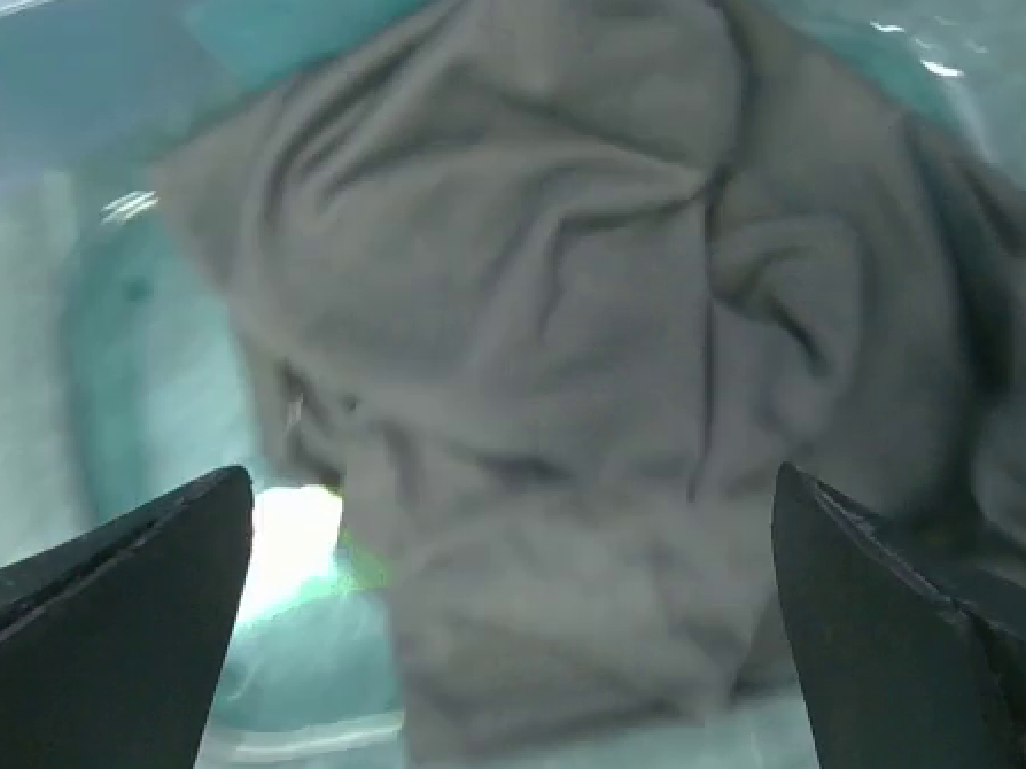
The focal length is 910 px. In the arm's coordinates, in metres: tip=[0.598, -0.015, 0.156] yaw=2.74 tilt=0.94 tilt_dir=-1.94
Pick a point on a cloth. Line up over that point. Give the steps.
Cloth: at (579, 255)
Spot straight below the gripper: (542, 469)
Gap right in the image ≈ 0.011 m
Gap up in the image ≈ 0.057 m
Image right, in the arm's axes = (cos(yaw), sin(yaw)) = (cos(2.74), sin(2.74)) = (-0.920, 0.391)
Image up, in the arm's axes = (-sin(yaw), cos(yaw)) = (-0.391, -0.920)
Move = gap right · image right + gap up · image up = 0.011 · (-0.920, 0.391) + 0.057 · (-0.391, -0.920) = (-0.032, -0.048) m
Target = tip + move = (0.598, -0.015) + (-0.032, -0.048) = (0.566, -0.063) m
Length of the move = √((-0.032)² + (-0.048)²) = 0.058 m
Lined up before the move (within 0.02 m)? 0.058 ≥ 0.02, so no
